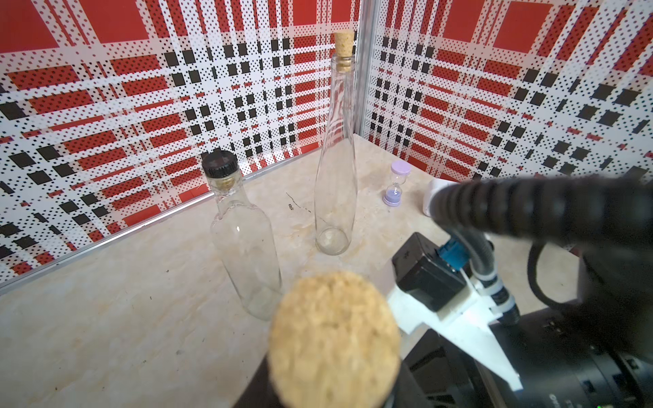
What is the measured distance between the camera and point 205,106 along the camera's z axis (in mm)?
508

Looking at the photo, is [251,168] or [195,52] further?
[251,168]

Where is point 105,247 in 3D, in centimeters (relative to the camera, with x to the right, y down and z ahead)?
(-45.2, 8.7, 46.1)

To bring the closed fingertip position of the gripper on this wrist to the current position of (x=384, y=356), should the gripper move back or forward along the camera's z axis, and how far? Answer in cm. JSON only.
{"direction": "back", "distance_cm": 3.4}

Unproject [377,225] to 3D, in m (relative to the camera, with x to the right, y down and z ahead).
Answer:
(0.106, 0.051, 0.516)

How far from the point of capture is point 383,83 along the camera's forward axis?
2.328 feet

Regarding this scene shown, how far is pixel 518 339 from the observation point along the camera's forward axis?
0.489 feet

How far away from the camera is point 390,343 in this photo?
6.4 centimetres

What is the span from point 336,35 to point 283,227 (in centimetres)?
35.6

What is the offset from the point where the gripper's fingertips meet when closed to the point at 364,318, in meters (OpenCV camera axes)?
(0.010, -0.019, -0.030)

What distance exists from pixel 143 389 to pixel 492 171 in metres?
0.777

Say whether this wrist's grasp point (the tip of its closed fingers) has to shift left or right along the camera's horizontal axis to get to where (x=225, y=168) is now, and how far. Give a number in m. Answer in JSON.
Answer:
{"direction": "left", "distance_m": 0.092}

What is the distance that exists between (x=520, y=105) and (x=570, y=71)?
0.086 metres

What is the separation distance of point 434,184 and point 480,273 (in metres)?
0.412

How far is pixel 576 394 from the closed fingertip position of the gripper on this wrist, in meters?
0.145

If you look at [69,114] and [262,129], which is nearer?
[69,114]

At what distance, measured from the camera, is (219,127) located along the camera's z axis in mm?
553

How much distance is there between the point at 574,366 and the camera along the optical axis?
12.8 cm

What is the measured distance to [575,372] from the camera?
0.127m

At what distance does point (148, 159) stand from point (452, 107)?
0.722m

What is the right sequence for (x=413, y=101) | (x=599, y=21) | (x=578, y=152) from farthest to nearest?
(x=413, y=101) > (x=578, y=152) > (x=599, y=21)

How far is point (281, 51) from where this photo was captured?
0.553 m

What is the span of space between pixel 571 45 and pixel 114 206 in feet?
3.031

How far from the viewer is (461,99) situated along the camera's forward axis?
56.5 cm

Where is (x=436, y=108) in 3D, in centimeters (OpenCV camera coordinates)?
(28.8, -23.4, 62.0)

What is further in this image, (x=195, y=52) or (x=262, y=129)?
(x=262, y=129)

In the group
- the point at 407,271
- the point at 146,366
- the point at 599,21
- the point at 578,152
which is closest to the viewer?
the point at 407,271
